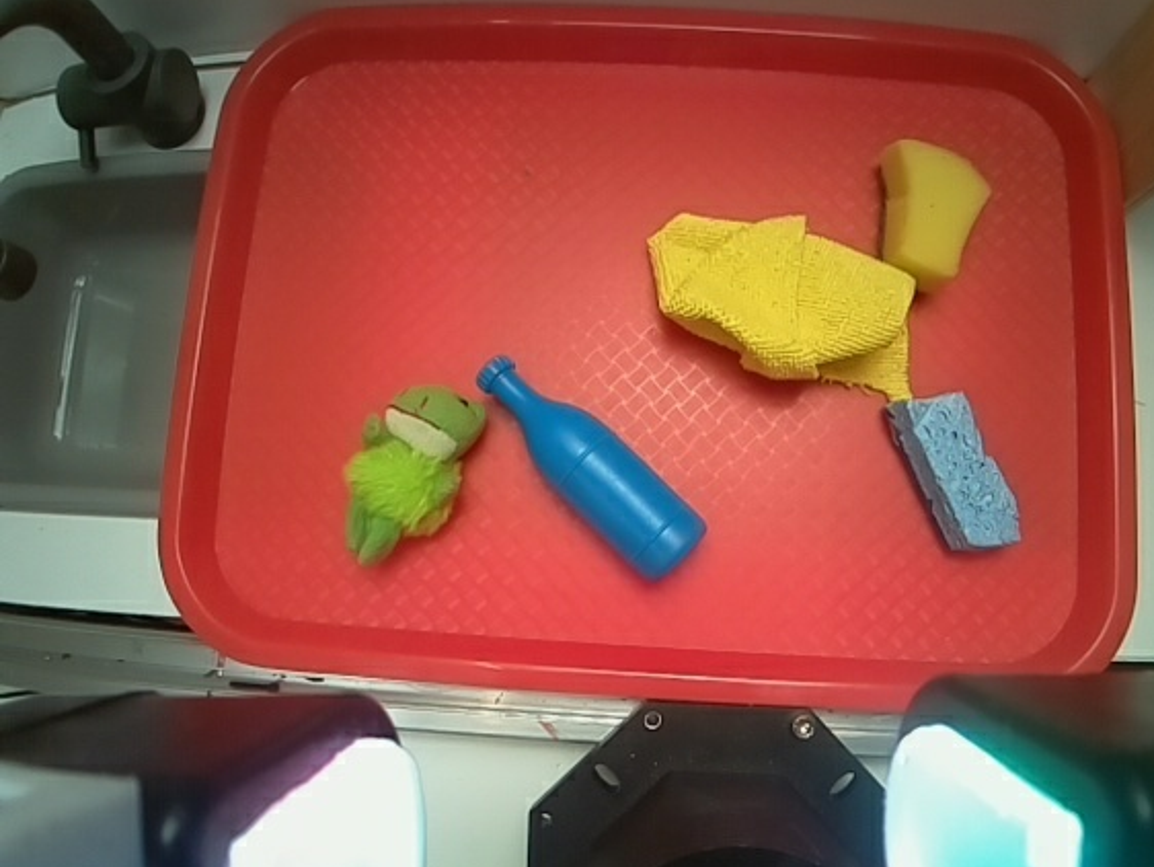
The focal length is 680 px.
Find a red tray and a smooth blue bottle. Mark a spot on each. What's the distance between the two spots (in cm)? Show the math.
Red tray: at (350, 157), depth ≈ 31.0 cm
Smooth blue bottle: at (592, 471), depth ≈ 27.0 cm
Difference across the image ≈ 18.9 cm
Depth difference = 31.0 − 27.0 = 4.0 cm
Straight-line distance = √(difference across the image² + depth difference²) = √(18.9² + 4.0²) = 19.3 cm
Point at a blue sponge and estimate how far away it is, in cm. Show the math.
Location: (951, 471)
Opposite edges: (921, 399), (994, 549)
Size in pixels = √((994 − 921)² + (549 − 399)²) = 167 px
Actual size ≈ 6.7 cm
Depth = focal length × actual size ÷ size in pixels = 680 × 6.7 ÷ 167 = 27.3 cm
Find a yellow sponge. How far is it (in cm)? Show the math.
Location: (933, 208)
Opposite edges: (885, 199), (970, 235)
Size in pixels = √((970 − 885)² + (235 − 199)²) = 92 px
Actual size ≈ 3.9 cm
Depth = focal length × actual size ÷ size in pixels = 680 × 3.9 ÷ 92 = 28.8 cm
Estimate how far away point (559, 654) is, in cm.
28.3
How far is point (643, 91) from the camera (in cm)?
31.1
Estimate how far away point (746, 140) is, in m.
0.308
